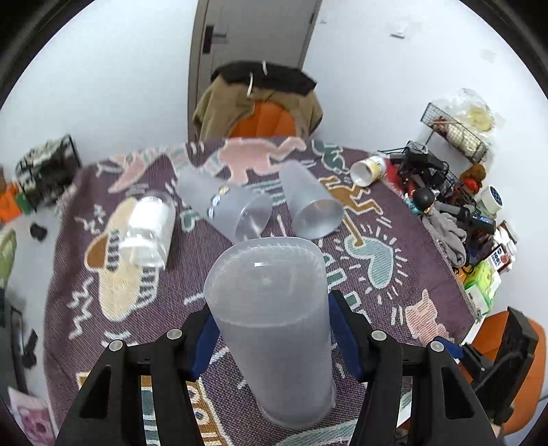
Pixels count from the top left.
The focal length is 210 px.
Calculate the distance from the white label seen at (147, 230) to the patterned cloth seen at (194, 271). (Unit: cm) Use a full sentence. The patterned cloth seen at (194, 271) lies at a distance from the white label seen at (147, 230) of about 8.7 centimetres.
Compute the depth of the point at (351, 272) in camera coordinates. (Unit: cm) Use a full sentence. The camera's distance to the point at (351, 272) comes out to 32.7 centimetres.
From where this photo was taken, how far away is the white label seen at (147, 230), in cm? Use a full sentence. Along the camera's viewing axis, the white label seen at (147, 230) is 22.6 centimetres out.
What's the depth to the grey cloth seen at (449, 233), in cm? Use a full sentence. The depth at the grey cloth seen at (449, 233) is 40.7 centimetres.
what is distance of the patterned cloth seen at (194, 271) to the camera
(Unit: cm) Use a full sentence. Judging by eye, the patterned cloth seen at (194, 271) is 27.4 centimetres from the camera.
How far from the camera would you say the tall frosted plastic cup seen at (274, 319) is, in cm? Use a full sentence. The tall frosted plastic cup seen at (274, 319) lies at roughly 8.0 centimetres from the camera.
From where the camera stands, is the point at (409, 239) or the point at (184, 116) closer? Use a full sentence. In this photo, of the point at (409, 239) and the point at (184, 116), the one closer to the camera is the point at (409, 239).
